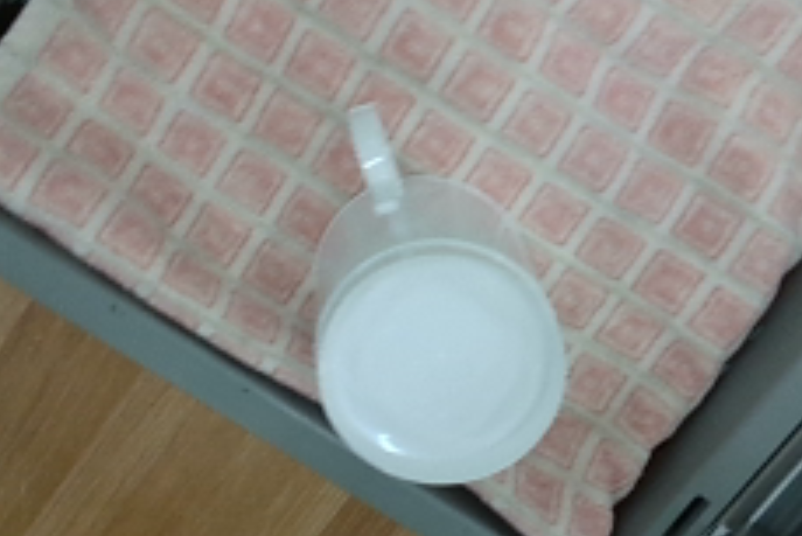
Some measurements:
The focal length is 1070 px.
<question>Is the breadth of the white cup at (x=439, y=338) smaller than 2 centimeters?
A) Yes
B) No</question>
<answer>B)</answer>
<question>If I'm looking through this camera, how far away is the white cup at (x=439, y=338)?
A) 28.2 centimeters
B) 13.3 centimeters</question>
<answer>A)</answer>
